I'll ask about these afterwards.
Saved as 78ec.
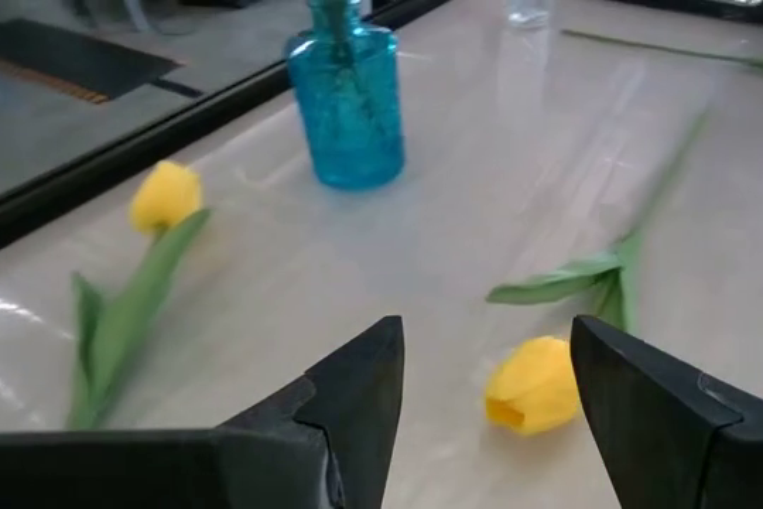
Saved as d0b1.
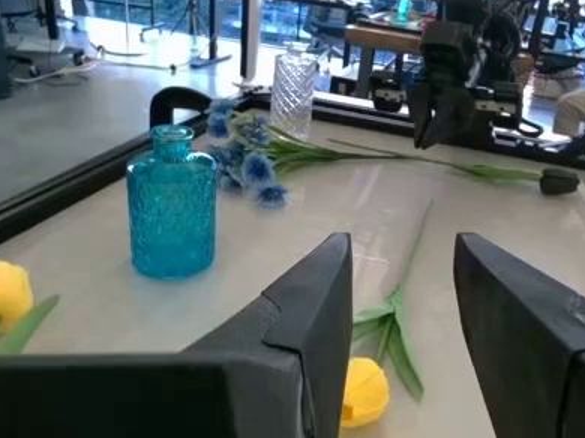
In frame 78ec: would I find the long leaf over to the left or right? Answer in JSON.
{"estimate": "left"}
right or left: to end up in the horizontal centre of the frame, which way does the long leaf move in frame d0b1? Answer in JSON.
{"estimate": "left"}
